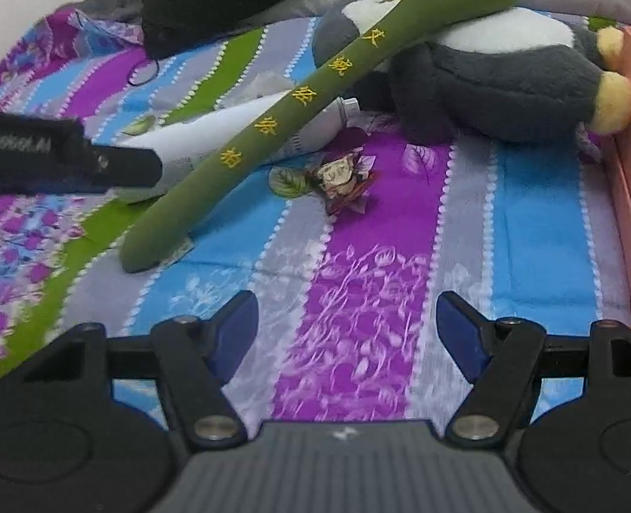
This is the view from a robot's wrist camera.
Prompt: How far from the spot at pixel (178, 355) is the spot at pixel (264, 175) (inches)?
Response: 12.1 inches.

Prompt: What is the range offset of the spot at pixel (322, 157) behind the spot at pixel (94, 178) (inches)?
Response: 8.3 inches.

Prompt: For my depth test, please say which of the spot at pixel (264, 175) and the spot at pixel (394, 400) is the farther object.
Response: The spot at pixel (264, 175).

